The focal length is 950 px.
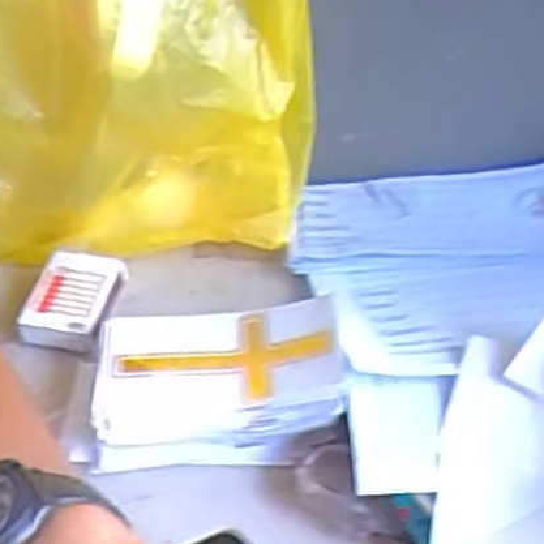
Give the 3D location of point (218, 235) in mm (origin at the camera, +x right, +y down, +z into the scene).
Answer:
(-28, -19, 506)

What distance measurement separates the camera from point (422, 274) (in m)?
0.485

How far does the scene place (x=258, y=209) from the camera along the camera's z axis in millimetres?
507

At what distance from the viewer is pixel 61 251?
1.582 feet

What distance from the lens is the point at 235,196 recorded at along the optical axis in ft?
1.631

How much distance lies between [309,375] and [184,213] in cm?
13.3

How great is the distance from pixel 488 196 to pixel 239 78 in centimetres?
17.8

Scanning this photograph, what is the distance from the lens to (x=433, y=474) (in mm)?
383

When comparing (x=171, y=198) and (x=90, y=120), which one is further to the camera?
(x=171, y=198)

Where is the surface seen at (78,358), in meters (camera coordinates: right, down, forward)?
(-0.094, 0.042, 0.457)

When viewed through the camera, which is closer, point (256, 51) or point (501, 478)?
point (501, 478)

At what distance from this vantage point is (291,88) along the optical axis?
0.463 metres

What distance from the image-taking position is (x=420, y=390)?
40.3cm

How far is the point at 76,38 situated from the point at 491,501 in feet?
0.843

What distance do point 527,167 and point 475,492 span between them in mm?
245

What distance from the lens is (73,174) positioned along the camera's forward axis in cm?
46.5

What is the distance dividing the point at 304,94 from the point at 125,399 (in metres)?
0.184

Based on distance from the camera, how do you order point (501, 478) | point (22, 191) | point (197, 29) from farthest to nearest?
1. point (22, 191)
2. point (197, 29)
3. point (501, 478)

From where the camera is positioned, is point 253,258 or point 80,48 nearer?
point 80,48

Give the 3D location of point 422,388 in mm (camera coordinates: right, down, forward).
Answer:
(64, 50, 404)

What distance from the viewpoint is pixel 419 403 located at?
400 millimetres

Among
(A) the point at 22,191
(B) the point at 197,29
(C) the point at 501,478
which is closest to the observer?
(C) the point at 501,478

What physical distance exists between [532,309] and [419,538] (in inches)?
5.11
